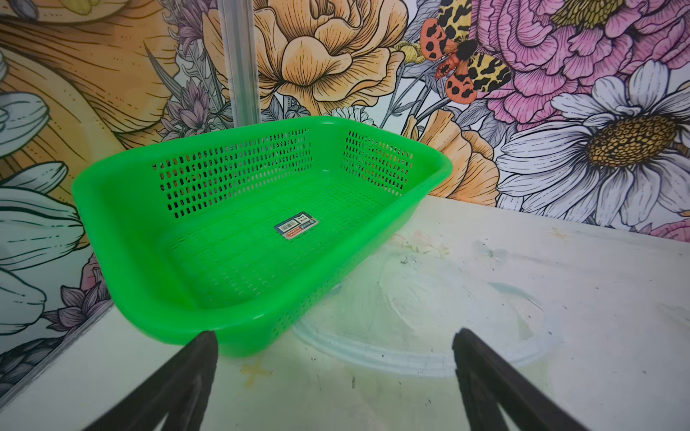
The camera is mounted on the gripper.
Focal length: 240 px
Pixel [554, 301] appears at a camera distance of 10.8 inches.
Relative to the camera, pixel [426, 35] sits at a depth of 14.5 inches.
Of pixel [364, 393] and pixel [422, 347], the camera is closer to pixel [364, 393].
Between pixel [65, 130] and pixel [363, 112], the one lying at greater depth is pixel [363, 112].
The camera is separated from pixel [104, 150] by 9.8 inches.
